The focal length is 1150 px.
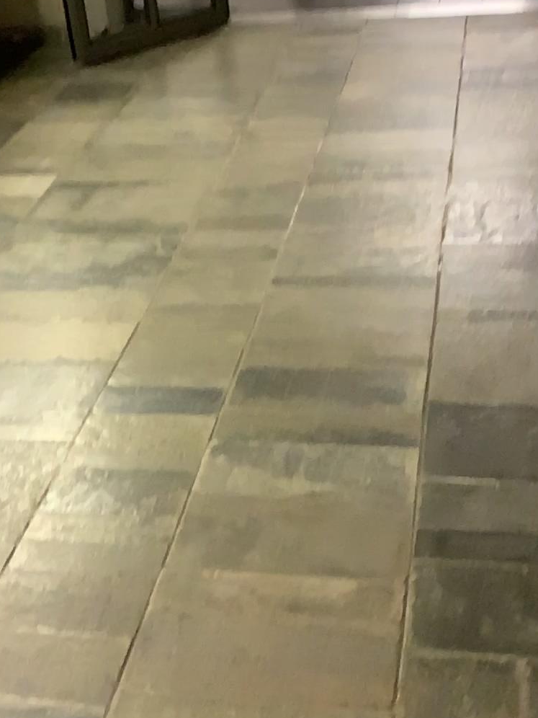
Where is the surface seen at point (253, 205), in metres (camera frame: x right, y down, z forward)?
(-0.05, -0.48, 3.57)

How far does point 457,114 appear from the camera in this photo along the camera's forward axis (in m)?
4.10

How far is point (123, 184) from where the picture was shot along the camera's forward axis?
12.5 feet

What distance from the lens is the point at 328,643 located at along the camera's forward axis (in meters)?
1.95

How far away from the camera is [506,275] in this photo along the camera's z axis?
302 cm

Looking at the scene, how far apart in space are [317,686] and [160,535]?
0.49 metres

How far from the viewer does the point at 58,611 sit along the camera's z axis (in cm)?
206

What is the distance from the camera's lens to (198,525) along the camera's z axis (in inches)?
88.3

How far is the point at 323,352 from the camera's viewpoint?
277 cm

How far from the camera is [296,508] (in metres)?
2.26

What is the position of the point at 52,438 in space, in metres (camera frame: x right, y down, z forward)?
(-0.48, 0.18, 2.55)

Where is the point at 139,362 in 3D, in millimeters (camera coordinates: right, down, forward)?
(-317, 9, 2802)

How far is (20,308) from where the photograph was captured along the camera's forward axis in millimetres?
3109

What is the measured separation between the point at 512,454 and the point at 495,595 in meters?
0.41
